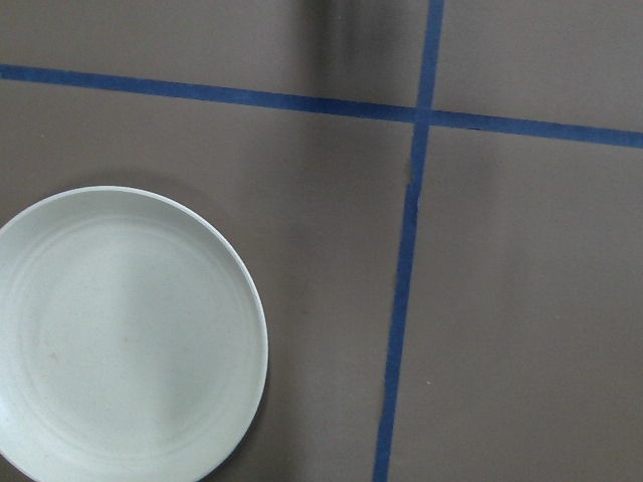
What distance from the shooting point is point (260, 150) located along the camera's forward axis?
0.303m

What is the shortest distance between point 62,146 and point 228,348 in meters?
0.176

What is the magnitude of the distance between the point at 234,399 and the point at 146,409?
6.2 cm

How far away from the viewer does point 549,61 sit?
0.950 ft

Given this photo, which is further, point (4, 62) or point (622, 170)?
point (4, 62)

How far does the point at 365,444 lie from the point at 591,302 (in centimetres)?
17.1

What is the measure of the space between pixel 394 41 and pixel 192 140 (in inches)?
5.70

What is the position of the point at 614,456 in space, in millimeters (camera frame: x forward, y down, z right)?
(296, 139, 187)

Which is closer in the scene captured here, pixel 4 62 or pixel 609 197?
pixel 609 197

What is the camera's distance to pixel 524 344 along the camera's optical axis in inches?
11.68

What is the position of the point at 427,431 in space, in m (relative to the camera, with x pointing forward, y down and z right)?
(0.302, 0.125, 0.068)

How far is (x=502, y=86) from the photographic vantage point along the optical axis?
0.957 feet

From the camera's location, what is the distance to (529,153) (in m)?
0.292

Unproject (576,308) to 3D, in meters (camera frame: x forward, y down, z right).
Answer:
(0.294, 0.044, 0.161)

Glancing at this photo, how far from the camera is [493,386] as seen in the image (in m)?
0.299

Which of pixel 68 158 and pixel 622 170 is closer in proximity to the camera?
pixel 622 170

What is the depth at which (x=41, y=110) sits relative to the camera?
1.019ft

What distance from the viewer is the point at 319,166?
0.986 ft

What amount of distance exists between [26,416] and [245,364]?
15.1 cm

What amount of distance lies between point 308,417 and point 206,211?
0.152m

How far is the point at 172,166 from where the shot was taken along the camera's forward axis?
0.307 meters
